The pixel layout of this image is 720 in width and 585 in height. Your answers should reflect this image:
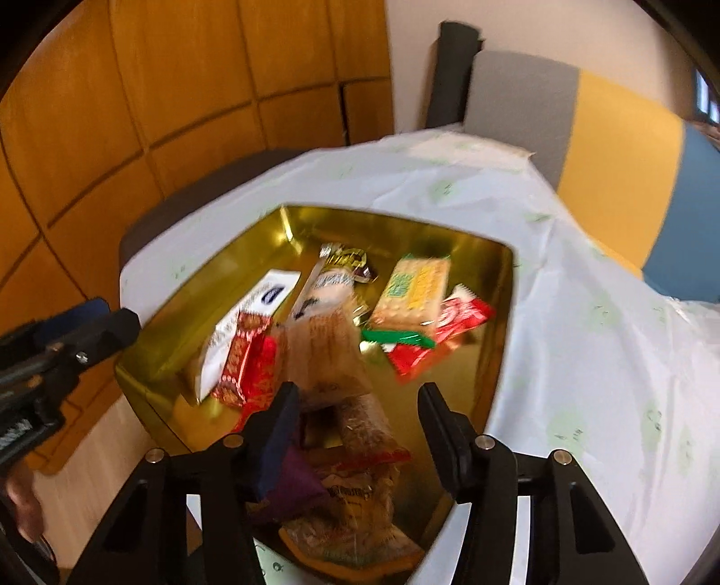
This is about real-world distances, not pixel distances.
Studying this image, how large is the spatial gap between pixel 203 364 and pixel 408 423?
16.8 cm

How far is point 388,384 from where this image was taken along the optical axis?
20.3 cm

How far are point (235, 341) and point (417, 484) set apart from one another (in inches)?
6.89

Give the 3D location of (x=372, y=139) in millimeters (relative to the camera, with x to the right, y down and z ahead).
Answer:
(78, -854, 1161)

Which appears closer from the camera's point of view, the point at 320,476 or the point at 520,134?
the point at 320,476

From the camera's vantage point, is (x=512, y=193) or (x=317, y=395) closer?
(x=317, y=395)

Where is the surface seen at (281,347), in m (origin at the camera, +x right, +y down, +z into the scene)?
(-0.053, 0.023, 0.189)

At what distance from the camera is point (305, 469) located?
130mm

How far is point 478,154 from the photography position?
532 millimetres

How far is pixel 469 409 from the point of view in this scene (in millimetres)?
180

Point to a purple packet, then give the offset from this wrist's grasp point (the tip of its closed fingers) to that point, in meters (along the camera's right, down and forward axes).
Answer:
(299, 484), offset (-0.031, 0.051, -0.008)

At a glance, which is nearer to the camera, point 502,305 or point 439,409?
point 439,409

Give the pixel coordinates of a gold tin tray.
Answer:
(503, 288)

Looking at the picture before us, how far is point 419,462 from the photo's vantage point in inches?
6.37

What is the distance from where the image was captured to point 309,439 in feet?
0.552

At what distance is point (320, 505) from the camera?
4.95 inches

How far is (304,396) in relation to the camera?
15.4 cm

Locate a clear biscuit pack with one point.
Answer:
(328,355)

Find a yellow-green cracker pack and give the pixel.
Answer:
[414,288]

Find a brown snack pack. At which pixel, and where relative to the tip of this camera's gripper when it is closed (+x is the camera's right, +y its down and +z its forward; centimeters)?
[364, 427], offset (0.3, 2.9, 2.1)

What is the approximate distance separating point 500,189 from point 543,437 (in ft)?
1.227

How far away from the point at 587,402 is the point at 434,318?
0.523ft
